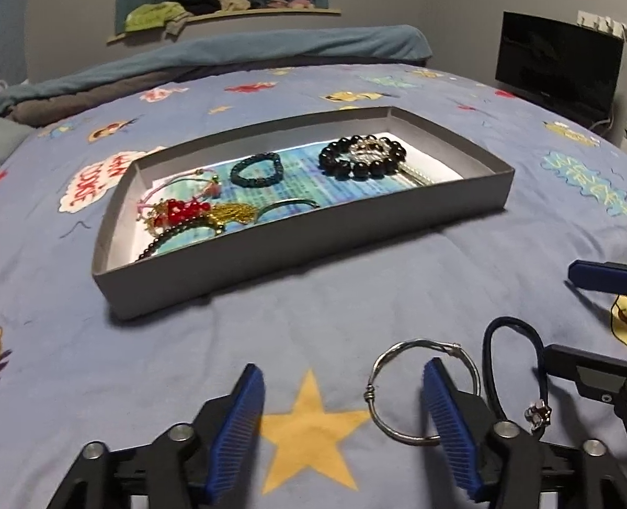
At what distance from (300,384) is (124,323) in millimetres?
110

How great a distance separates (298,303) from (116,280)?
9.9 cm

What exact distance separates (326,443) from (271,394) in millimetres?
30

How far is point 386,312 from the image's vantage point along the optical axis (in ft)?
0.504

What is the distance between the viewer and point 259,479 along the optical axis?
0.097 meters

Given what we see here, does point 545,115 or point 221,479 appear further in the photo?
point 545,115

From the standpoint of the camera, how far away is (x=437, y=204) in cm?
19.8

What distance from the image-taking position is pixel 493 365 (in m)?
0.122

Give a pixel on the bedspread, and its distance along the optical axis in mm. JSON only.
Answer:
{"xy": [344, 308], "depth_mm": 158}

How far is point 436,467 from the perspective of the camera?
9.9 cm

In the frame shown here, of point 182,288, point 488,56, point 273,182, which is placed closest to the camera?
point 182,288

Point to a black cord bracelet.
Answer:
(511, 360)

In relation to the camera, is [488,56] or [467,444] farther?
[488,56]

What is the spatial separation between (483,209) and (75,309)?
11.68 inches

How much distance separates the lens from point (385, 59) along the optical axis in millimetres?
1089

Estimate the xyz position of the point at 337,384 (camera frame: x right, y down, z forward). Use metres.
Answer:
(0.009, 0.054, 0.126)

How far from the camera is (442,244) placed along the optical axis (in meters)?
0.192

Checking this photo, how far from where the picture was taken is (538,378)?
0.114 metres

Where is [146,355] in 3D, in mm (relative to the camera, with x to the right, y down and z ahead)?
(-85, 48, 140)
